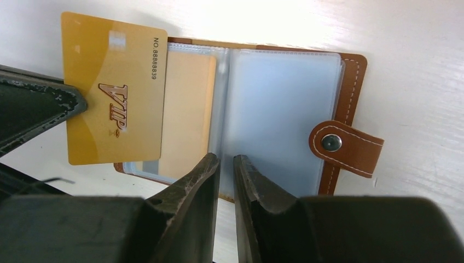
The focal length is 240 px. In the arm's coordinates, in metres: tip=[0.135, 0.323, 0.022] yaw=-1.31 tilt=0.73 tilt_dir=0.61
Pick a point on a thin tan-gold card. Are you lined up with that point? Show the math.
Thin tan-gold card: at (115, 50)
Spot straight below the gripper: (228, 157)
Offset right in the picture: about -0.060 m
Offset up in the picture: about 0.065 m
Picture right, in the arm's axes = (cos(yaw), sin(yaw)) = (cos(-1.31), sin(-1.31)) = (0.258, -0.966)
Picture up, in the arm's axes = (-sin(yaw), cos(yaw)) = (0.966, 0.258)
Move = offset right * picture right + offset up * picture up = -0.060 * (0.258, -0.966) + 0.065 * (0.966, 0.258) = (0.047, 0.075) m
Target = tip + move = (0.135, 0.323) + (0.047, 0.075) = (0.182, 0.398) m
Distance to move = sqrt(0.047^2 + 0.075^2) = 0.089 m
Lined up (within 0.02 m)? 0.089 >= 0.02, so no
